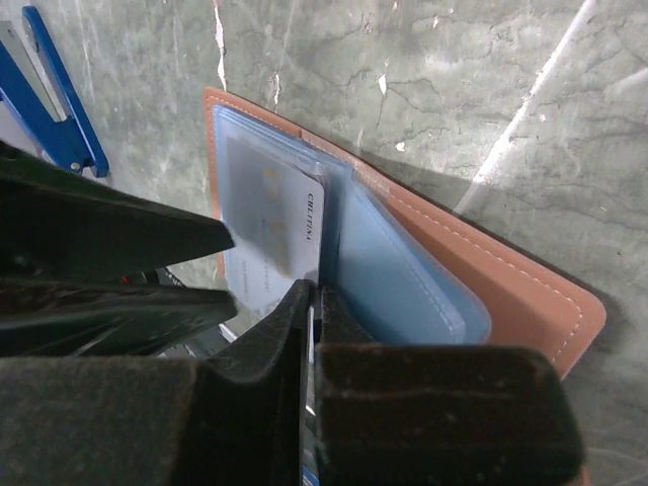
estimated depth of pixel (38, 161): 5.3 inches
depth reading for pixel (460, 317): 4.1 inches
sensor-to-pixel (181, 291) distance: 5.3 inches
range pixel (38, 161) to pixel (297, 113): 3.6 inches
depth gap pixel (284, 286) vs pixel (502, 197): 2.7 inches
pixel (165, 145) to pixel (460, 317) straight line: 7.8 inches
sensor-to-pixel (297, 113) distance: 5.5 inches
